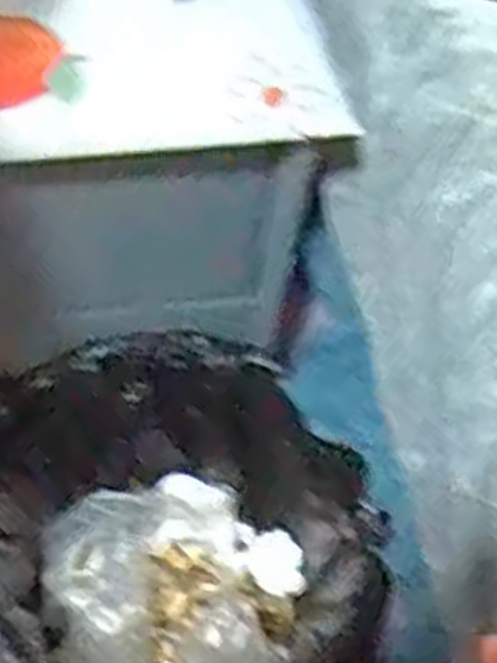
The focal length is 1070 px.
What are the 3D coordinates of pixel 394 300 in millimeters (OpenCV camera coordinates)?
(77, -16, 580)

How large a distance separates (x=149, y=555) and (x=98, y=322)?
0.204 meters

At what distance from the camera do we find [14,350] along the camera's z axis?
0.729 metres

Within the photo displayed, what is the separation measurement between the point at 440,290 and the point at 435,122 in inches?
3.64

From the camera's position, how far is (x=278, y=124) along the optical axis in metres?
0.564

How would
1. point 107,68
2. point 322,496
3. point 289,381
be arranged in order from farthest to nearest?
point 322,496 → point 289,381 → point 107,68

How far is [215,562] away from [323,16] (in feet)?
1.422

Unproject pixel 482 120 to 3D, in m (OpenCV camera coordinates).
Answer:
(0.112, -0.100, 0.537)

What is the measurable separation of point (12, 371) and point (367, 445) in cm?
26.1

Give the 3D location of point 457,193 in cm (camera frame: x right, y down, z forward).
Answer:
(10.1, -6.6, 54.0)

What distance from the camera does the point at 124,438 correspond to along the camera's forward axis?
77.3cm

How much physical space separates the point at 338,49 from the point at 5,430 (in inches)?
13.74

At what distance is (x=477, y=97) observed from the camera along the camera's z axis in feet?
1.768

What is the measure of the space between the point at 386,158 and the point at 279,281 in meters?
0.154

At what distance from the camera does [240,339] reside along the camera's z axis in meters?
0.751

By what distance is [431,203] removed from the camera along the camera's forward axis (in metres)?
0.553

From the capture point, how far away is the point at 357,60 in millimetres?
602

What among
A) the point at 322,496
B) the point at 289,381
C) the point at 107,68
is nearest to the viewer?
the point at 107,68

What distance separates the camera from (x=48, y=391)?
2.448 feet

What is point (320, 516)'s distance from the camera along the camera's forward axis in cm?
78.3

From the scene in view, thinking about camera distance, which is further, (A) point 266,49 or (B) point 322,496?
(B) point 322,496

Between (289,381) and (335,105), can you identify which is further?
(289,381)
